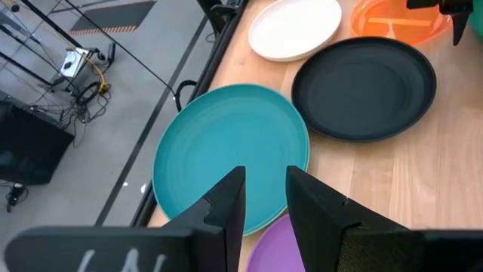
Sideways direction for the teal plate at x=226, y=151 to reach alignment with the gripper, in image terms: right.
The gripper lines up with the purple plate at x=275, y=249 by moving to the right.
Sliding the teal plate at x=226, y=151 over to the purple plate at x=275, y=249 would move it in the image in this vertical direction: down.
